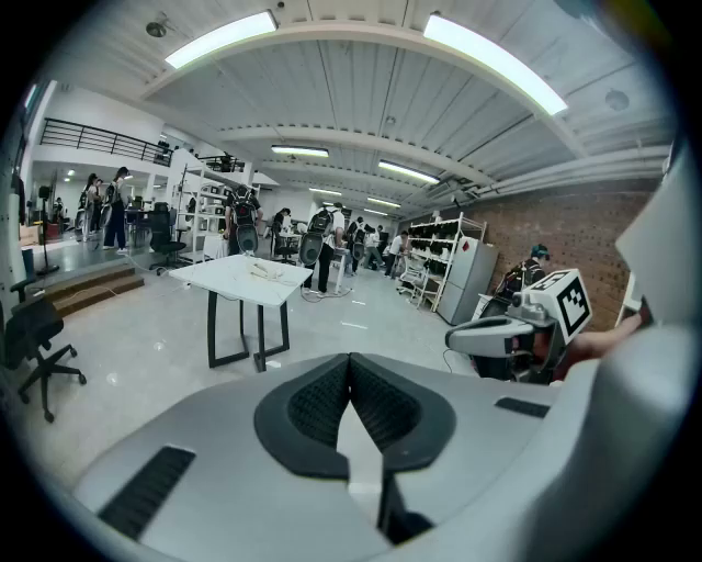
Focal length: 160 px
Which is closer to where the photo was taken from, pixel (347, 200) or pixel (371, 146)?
Pixel (371, 146), it seems.

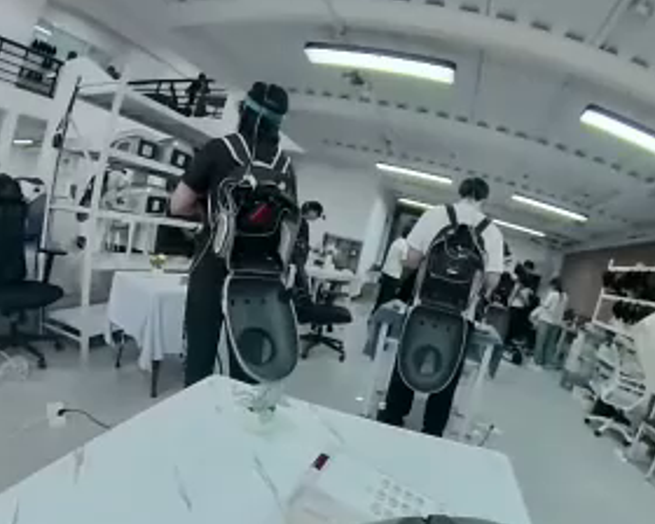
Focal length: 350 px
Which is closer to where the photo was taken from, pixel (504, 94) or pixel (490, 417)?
Pixel (490, 417), it seems.

